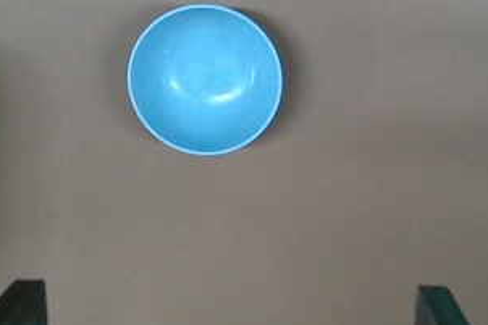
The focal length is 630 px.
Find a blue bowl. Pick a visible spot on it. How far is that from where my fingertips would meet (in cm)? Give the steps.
Where the fingertips would meet: at (232, 319), depth ≈ 16.4 cm
Blue bowl: at (204, 75), depth ≈ 59.3 cm
Ahead = object depth - fingertip depth = 59.3 - 16.4 = 42.9 cm
Right of the fingertips ≈ -5.3 cm
Down from the fingertips ≈ -7.0 cm
Distance = √(ahead² + right² + down²) = √(42.9² + (-5.3)² + (-7.0)²) = 43.8 cm
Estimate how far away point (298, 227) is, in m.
0.631
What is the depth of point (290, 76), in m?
0.599
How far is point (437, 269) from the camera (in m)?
0.635
